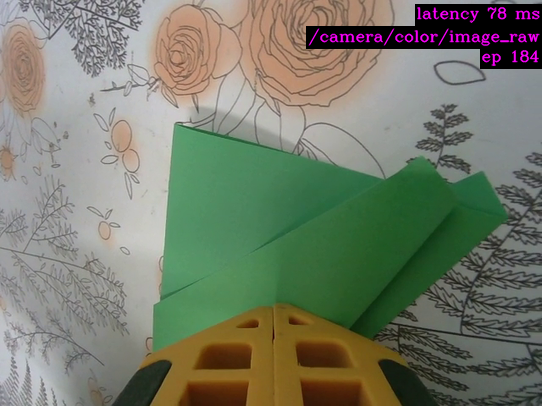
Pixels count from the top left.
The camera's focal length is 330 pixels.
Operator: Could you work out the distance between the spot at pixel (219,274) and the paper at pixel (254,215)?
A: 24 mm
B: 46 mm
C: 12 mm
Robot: A: 24 mm
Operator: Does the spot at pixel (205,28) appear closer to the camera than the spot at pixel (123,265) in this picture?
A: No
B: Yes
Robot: B: Yes
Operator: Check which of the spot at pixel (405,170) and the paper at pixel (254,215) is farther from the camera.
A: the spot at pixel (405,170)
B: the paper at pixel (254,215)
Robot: B: the paper at pixel (254,215)
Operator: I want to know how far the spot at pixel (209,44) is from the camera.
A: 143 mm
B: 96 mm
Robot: B: 96 mm
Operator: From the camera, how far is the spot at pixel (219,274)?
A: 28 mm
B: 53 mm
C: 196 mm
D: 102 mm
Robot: D: 102 mm
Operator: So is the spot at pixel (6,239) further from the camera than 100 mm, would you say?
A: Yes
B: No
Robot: A: Yes
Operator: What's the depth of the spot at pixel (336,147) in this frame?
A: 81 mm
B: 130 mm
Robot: A: 81 mm
